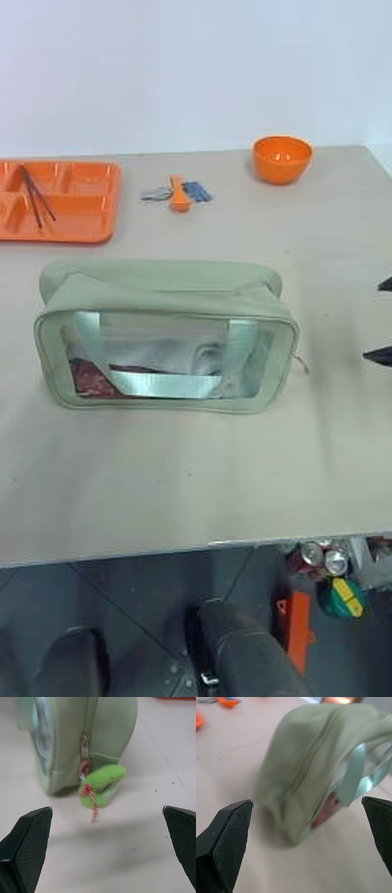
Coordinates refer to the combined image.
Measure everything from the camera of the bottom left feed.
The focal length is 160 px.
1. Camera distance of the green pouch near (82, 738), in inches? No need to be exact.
6 in.
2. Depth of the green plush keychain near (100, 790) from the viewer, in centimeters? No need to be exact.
21 cm.
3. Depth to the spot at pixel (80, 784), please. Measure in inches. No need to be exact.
8 in.
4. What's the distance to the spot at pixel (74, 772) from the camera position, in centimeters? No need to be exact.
20 cm.
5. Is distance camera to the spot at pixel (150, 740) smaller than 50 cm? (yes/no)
Yes.
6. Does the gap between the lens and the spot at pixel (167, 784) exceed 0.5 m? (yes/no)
No.
